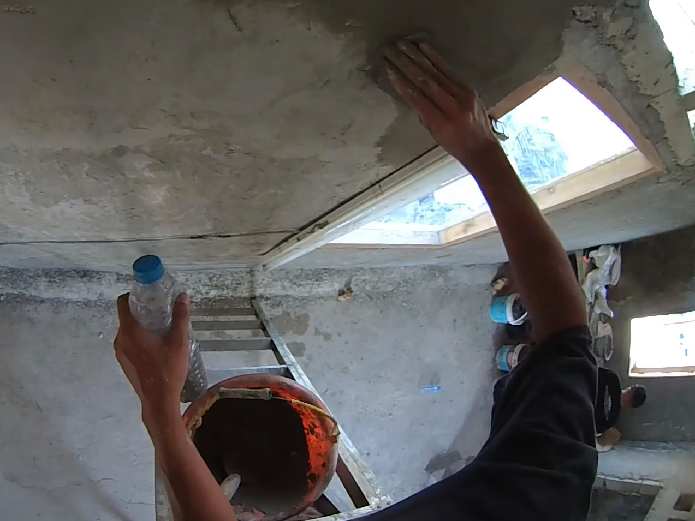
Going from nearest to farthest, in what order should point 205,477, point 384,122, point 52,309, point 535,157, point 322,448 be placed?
point 205,477 → point 384,122 → point 322,448 → point 52,309 → point 535,157

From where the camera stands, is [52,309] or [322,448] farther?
[52,309]

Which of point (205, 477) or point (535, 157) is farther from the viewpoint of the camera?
point (535, 157)

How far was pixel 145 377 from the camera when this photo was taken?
0.900ft

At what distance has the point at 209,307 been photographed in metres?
2.037

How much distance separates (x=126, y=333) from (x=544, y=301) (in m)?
0.448

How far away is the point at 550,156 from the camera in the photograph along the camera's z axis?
277.5 centimetres

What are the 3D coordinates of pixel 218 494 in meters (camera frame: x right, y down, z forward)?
(-0.128, 0.262, 0.285)

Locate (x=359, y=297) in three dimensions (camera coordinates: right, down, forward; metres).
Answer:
(0.087, 0.272, 2.480)

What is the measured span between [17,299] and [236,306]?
1.540 metres

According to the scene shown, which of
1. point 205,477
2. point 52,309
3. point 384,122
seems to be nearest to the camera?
point 205,477

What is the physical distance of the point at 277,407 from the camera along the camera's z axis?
28.25 inches

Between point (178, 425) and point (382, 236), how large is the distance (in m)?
1.246

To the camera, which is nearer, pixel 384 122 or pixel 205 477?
pixel 205 477

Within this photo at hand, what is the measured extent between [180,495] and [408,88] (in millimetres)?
479

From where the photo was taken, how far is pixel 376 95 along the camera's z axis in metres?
0.397

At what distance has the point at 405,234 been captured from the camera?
4.984 feet

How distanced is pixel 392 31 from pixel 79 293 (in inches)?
86.64

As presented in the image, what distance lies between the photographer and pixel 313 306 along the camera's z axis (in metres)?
2.345

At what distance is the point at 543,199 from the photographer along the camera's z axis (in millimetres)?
1039

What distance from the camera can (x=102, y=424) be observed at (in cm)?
150.6

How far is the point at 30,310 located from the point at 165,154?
1.986 m

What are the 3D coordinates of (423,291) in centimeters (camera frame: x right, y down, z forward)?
(63.4, 25.4, 275.4)
